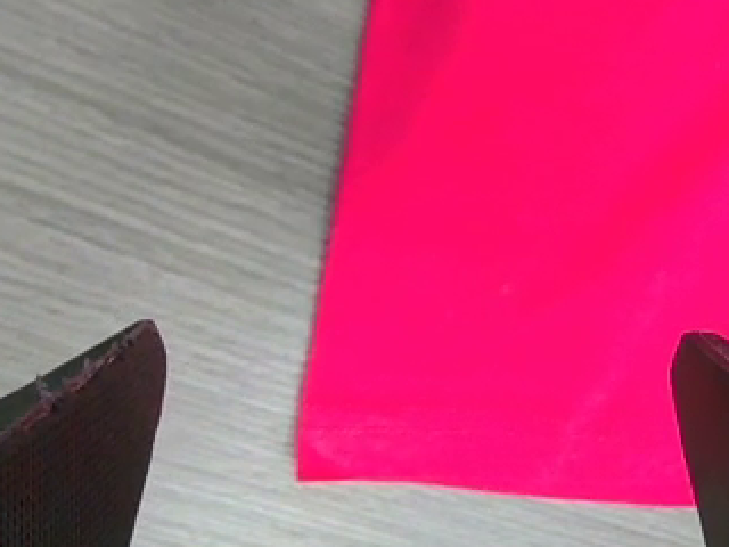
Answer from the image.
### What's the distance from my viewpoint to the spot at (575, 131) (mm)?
222

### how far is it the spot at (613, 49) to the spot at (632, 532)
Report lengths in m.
0.144

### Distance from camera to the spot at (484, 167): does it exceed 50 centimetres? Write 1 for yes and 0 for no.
0

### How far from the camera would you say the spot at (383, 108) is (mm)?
216

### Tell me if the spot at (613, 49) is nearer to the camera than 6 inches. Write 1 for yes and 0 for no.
0

